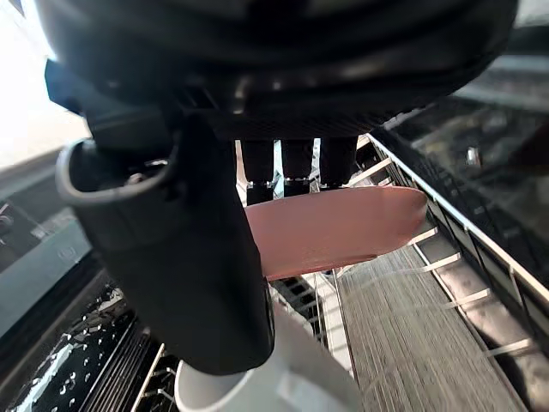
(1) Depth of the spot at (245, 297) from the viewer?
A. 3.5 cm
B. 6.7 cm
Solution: B
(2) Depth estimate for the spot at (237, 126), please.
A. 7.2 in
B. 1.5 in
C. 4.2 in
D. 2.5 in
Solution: D
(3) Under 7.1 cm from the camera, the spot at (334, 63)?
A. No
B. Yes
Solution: B
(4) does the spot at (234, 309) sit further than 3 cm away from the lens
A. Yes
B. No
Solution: A
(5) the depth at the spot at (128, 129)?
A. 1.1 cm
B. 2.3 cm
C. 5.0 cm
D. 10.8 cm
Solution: C
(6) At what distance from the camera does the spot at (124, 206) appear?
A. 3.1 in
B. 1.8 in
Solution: B
